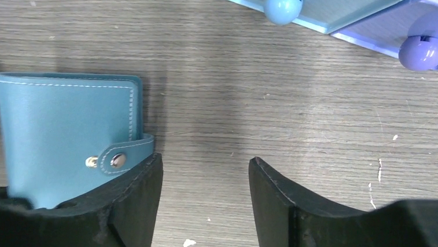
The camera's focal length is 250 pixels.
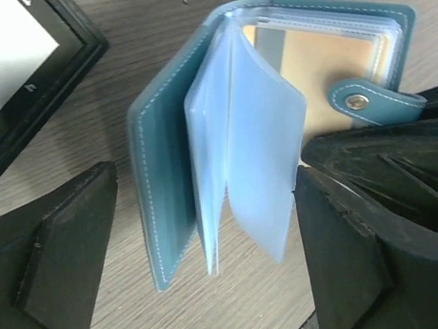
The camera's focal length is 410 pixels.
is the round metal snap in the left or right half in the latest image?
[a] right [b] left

a

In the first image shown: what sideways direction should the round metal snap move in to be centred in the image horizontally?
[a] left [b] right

b

